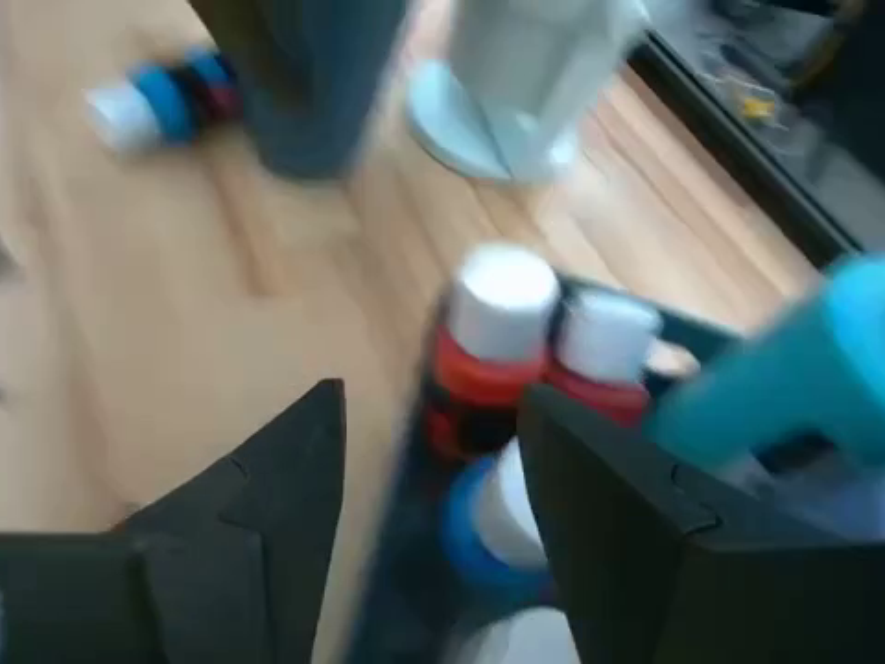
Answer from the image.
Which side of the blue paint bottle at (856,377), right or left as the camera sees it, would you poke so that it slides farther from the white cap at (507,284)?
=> Left
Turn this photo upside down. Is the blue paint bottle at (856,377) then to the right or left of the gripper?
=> Left
